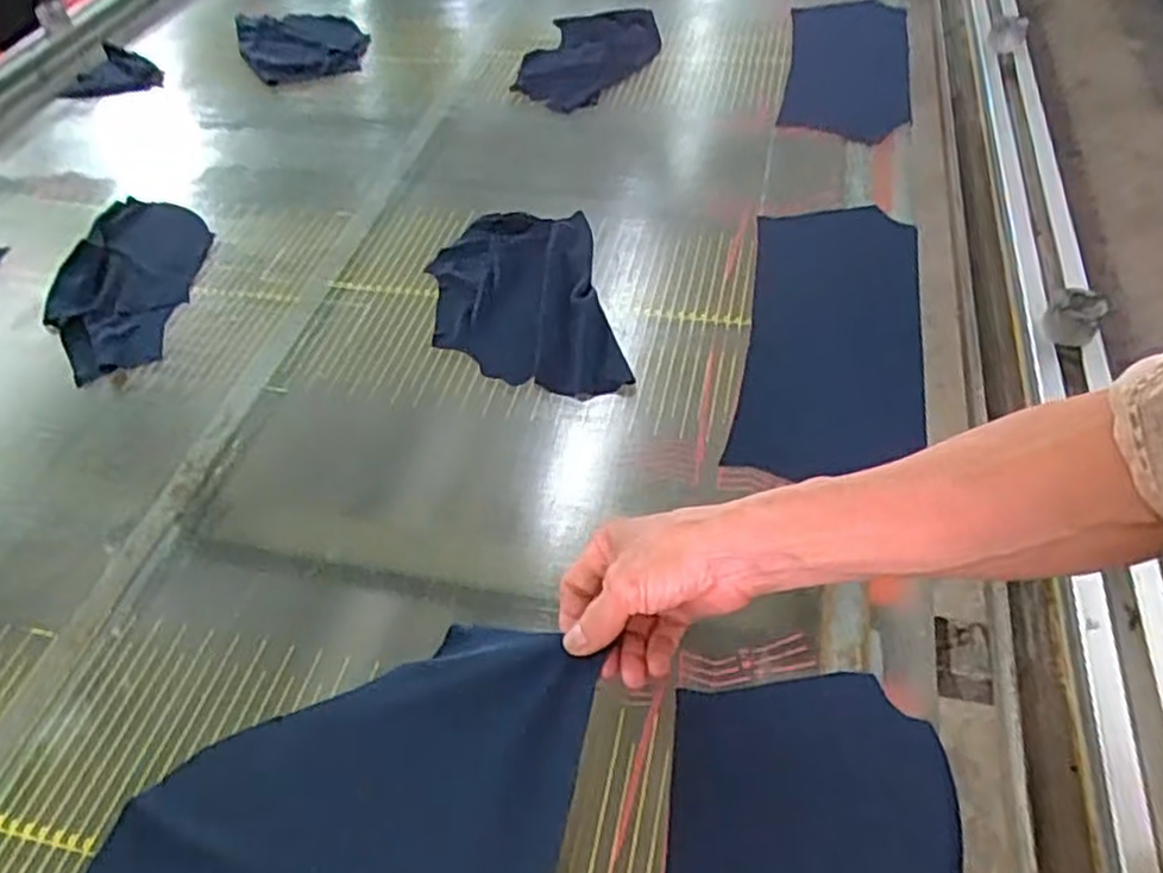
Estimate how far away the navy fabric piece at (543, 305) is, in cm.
76.9
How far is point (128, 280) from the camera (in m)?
0.81
